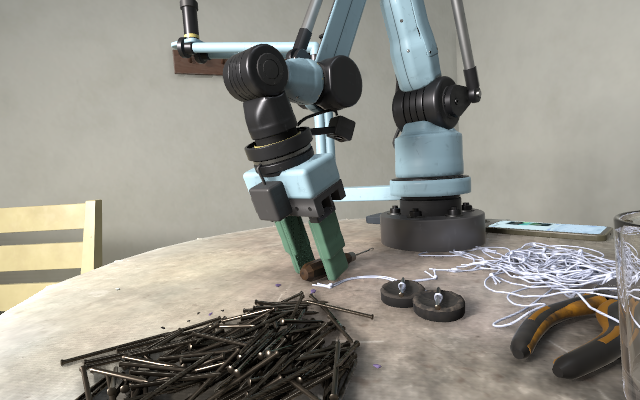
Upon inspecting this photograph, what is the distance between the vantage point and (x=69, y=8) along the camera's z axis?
128.5 centimetres

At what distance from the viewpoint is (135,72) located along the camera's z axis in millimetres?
1375

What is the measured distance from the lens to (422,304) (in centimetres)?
29.3

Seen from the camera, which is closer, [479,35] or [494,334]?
[494,334]

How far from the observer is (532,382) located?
0.661ft

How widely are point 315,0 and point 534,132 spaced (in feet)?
4.781

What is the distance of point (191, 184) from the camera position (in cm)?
147.3

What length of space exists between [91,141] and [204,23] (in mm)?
634

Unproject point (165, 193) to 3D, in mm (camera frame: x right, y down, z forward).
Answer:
(-614, -26, 1438)

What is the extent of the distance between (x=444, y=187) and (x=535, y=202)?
52.65 inches

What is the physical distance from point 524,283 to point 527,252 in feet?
0.378

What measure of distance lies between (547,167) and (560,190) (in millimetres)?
111

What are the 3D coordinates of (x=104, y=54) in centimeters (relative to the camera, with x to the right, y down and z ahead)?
(-79.3, -53.6, 133.3)

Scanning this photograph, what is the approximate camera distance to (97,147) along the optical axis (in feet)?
4.402

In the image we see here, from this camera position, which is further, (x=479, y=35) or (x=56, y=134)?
(x=479, y=35)

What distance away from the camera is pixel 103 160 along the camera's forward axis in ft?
4.433

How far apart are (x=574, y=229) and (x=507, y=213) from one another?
1.296 m

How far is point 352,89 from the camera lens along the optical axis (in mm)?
401

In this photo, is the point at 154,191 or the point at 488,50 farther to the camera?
the point at 488,50

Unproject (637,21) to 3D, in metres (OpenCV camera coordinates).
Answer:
(1.053, -0.592, 1.201)

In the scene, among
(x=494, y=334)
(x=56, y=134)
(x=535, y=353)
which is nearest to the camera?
(x=535, y=353)

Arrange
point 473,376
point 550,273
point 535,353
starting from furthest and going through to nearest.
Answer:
point 550,273 → point 535,353 → point 473,376

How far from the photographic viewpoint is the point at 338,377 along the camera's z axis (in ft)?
0.682
